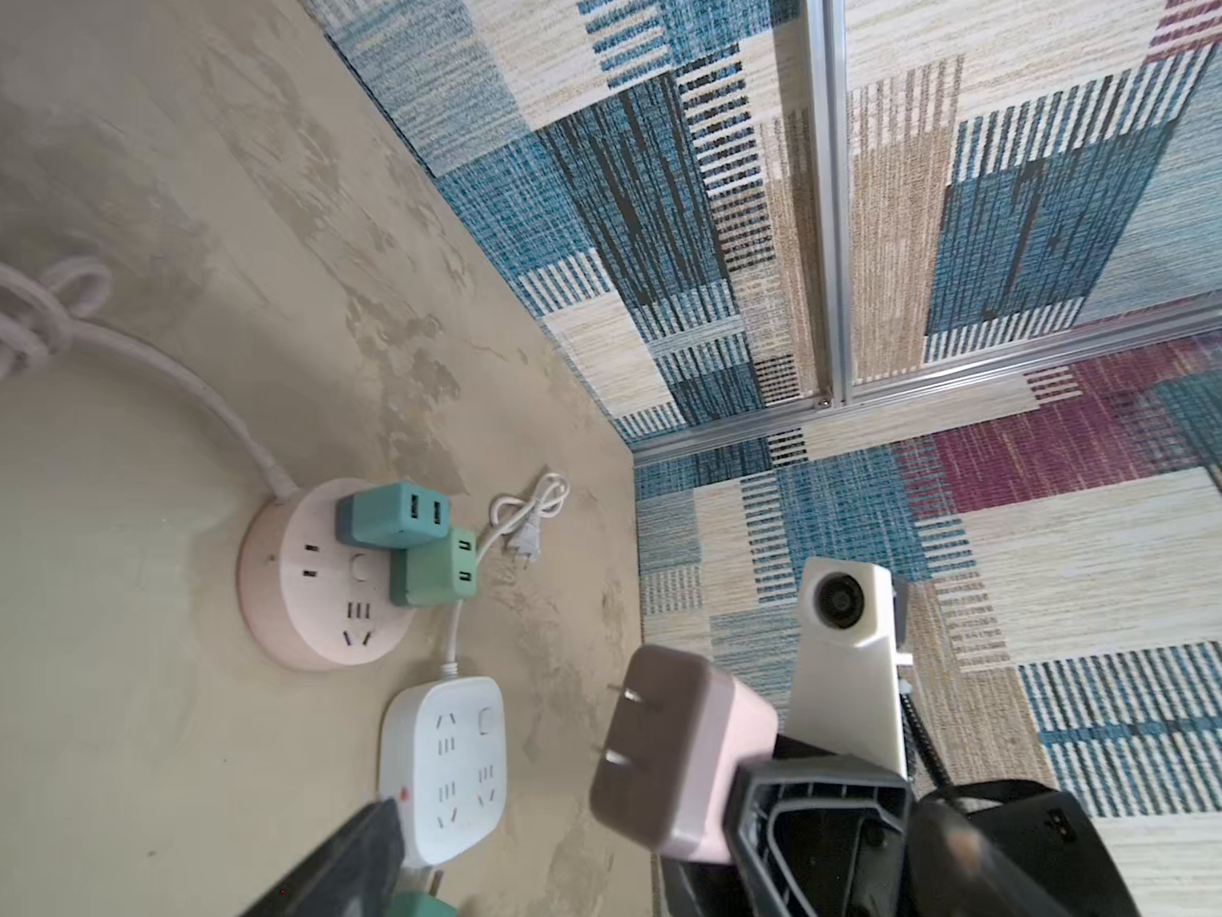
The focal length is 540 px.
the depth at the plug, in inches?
4.9
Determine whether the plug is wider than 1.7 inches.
no
